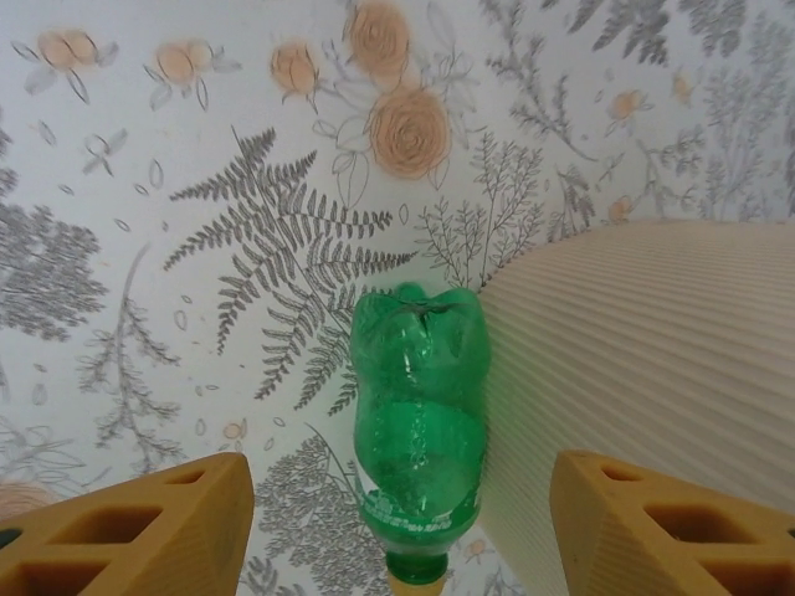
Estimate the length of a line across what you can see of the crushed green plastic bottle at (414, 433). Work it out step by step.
True span ≈ 6.2 cm
Opposite edges: (354, 433), (487, 433)
Span in pixels = 487 - 354 = 133 px
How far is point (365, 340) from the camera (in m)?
0.20
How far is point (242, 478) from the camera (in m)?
0.09
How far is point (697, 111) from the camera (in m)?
0.29
